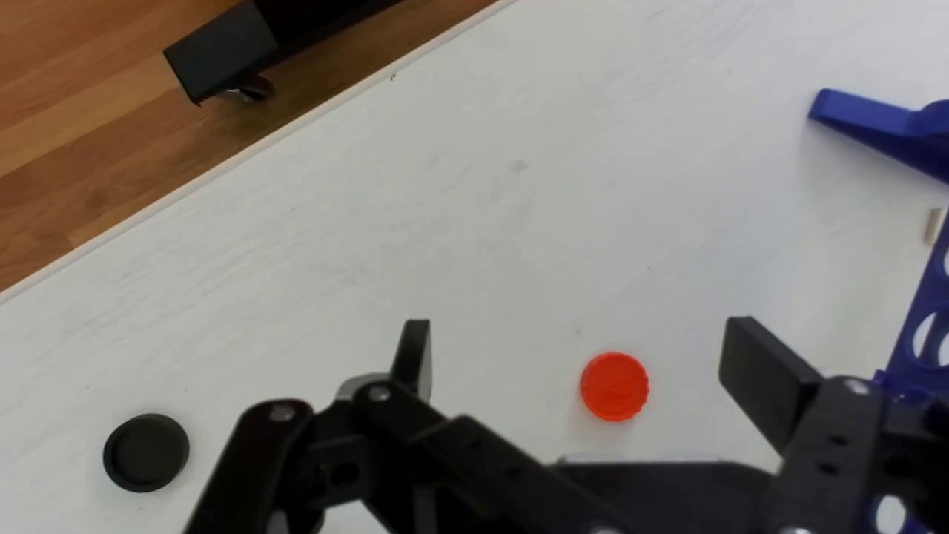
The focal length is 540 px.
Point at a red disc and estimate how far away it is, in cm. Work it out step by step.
Location: (614, 386)
Opposite edges: (578, 387), (649, 387)
Size in the image = 649 - 578 = 71 px
True size ≈ 3.4 cm
Depth = focal length * true size / size in the image = 540 * 3.4 / 71 = 25.9 cm
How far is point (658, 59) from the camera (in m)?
0.252
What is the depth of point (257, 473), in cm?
9.1
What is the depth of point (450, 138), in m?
0.244
